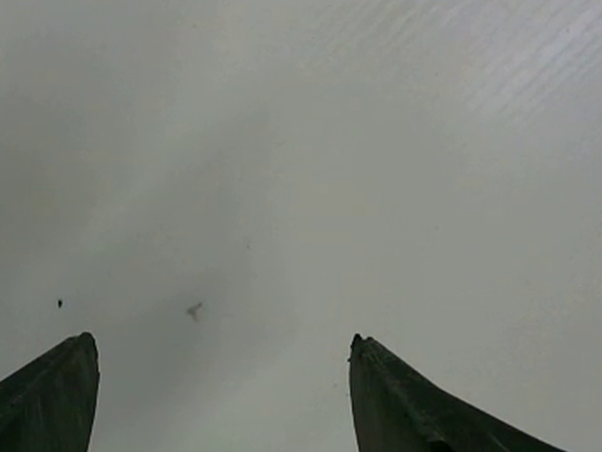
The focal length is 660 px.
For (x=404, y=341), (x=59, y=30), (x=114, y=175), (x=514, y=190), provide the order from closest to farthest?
(x=59, y=30)
(x=114, y=175)
(x=514, y=190)
(x=404, y=341)

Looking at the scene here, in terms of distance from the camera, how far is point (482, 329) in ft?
0.901

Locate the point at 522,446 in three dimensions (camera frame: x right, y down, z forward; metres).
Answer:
(0.028, 0.028, 0.084)

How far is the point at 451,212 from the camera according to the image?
0.251 m

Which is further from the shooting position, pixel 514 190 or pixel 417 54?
pixel 514 190

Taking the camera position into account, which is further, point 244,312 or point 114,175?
point 244,312

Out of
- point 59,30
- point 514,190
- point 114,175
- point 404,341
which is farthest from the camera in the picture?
point 404,341

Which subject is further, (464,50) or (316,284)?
(316,284)

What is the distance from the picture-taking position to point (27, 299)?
238 millimetres

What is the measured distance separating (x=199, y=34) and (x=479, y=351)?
17.1 centimetres

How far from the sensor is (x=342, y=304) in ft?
0.854

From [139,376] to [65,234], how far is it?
0.067 m

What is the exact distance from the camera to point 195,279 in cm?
24.6

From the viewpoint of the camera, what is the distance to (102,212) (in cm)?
23.0

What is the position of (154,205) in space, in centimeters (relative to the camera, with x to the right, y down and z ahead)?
(-5.3, -0.7, 23.1)

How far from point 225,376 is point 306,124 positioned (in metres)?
0.108

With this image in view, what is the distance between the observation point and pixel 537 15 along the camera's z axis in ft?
0.743

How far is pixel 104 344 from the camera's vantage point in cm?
25.1

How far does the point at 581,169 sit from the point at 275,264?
0.119 meters

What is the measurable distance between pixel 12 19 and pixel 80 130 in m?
0.040

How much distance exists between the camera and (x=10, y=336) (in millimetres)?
243

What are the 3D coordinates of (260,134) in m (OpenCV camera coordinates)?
(-0.014, -0.031, 0.227)
